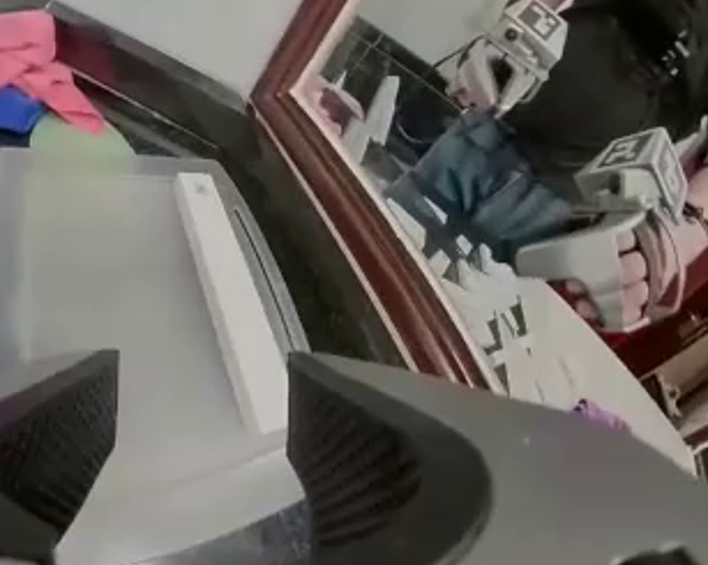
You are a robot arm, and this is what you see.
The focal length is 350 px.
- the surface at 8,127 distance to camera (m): 0.17
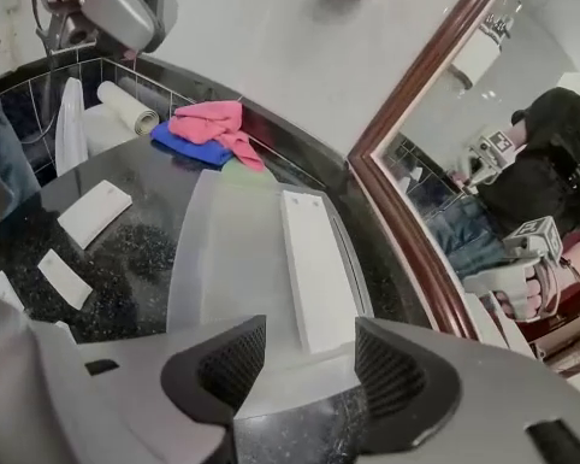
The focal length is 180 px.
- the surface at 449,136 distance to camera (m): 0.13
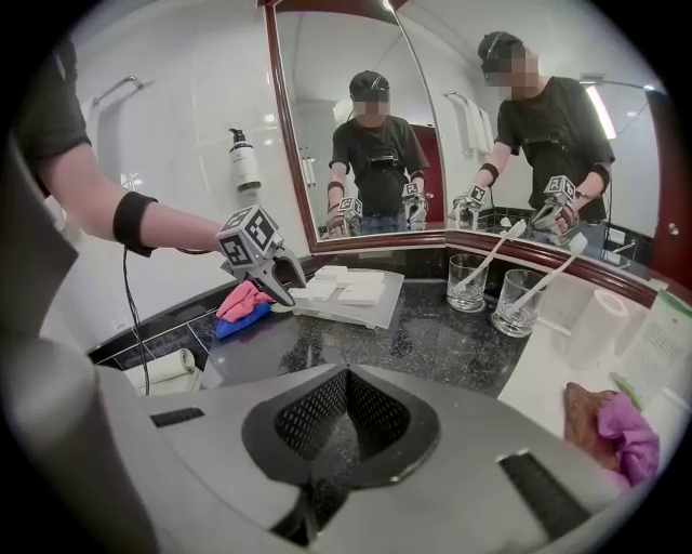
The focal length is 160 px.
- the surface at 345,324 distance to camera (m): 0.33
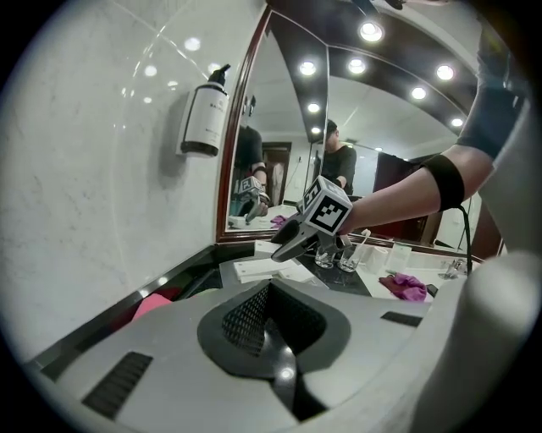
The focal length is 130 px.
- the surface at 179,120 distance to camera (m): 0.16
